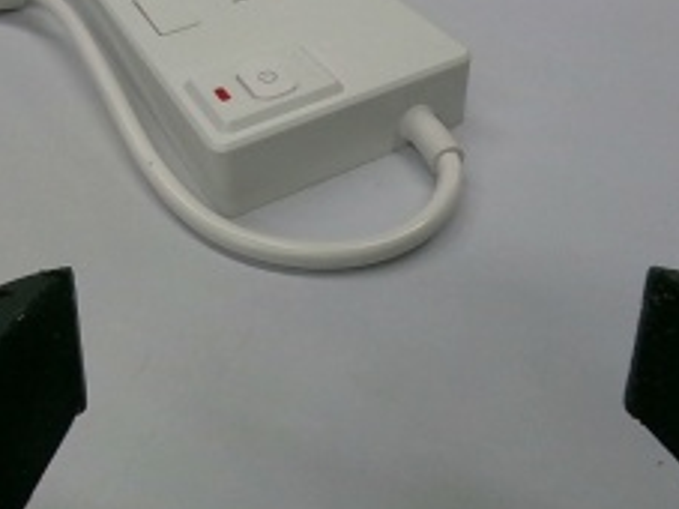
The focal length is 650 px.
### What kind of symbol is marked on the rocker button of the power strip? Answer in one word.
Power

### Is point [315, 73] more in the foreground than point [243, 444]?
no

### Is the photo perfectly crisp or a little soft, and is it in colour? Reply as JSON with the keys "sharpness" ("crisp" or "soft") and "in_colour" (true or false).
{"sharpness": "soft", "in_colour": true}

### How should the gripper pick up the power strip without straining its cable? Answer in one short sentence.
Grip it by its solid casing rather than pulling on the cable.

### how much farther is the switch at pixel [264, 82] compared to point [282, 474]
4.9 centimetres more distance.

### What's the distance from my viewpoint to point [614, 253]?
The depth is 17.6 centimetres.

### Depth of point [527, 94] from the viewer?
It's about 22.4 centimetres away.

